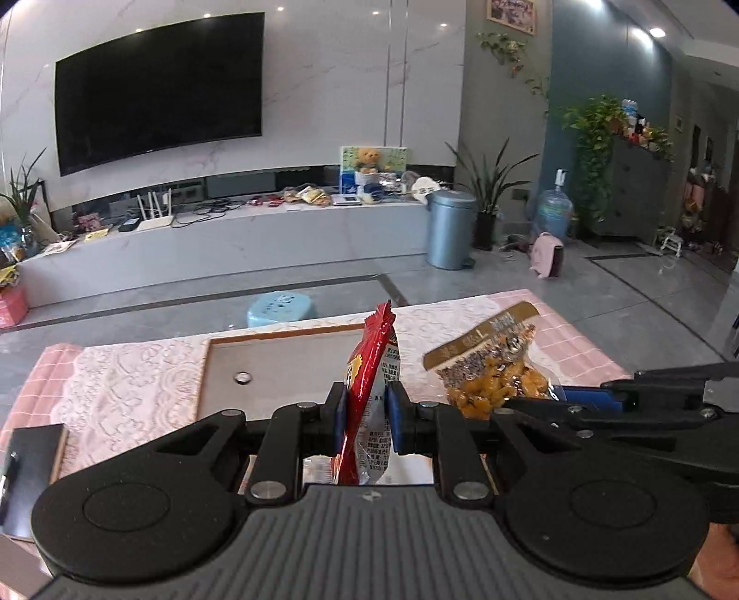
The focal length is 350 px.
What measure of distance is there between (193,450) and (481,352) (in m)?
0.170

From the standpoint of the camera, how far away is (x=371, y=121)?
1.745 metres

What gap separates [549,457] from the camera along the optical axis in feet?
0.210

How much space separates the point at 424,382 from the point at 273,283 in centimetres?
127.9

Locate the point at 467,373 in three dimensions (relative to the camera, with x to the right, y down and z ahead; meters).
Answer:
(0.060, 0.039, 0.206)

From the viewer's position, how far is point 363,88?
63.95 inches

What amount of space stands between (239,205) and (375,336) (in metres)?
1.832

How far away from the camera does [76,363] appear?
1.561ft

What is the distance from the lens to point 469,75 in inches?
68.22

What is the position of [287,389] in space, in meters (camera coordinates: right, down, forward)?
(-0.115, 0.111, 0.465)

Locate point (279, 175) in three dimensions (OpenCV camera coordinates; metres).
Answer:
(-0.518, -0.765, 1.808)

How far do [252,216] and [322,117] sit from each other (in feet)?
2.180

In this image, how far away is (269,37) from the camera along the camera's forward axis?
1.311 meters

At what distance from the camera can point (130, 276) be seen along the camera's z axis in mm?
1504

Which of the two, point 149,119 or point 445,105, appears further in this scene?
point 445,105

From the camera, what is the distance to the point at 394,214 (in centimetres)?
180.3

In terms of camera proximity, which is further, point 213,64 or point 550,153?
point 550,153

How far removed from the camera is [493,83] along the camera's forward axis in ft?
5.896

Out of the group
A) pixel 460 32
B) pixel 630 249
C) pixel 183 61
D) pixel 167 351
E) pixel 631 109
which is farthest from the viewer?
pixel 630 249

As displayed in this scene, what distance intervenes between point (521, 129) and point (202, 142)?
6.713ft

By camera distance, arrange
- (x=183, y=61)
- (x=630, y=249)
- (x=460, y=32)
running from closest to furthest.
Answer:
(x=183, y=61)
(x=460, y=32)
(x=630, y=249)

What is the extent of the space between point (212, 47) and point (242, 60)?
181 mm

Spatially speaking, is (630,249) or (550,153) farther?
(630,249)
